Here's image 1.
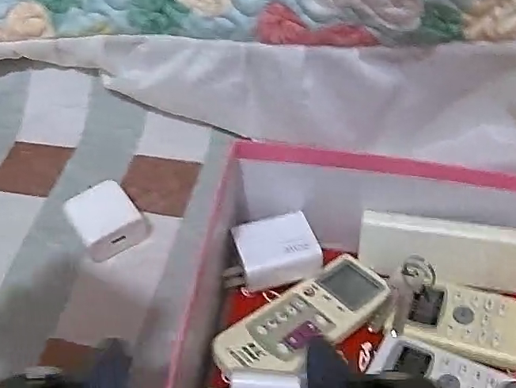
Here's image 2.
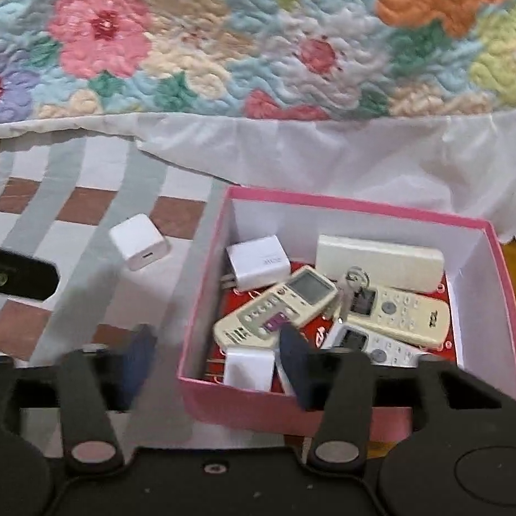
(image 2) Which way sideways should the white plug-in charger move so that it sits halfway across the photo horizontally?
right

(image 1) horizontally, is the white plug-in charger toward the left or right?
left

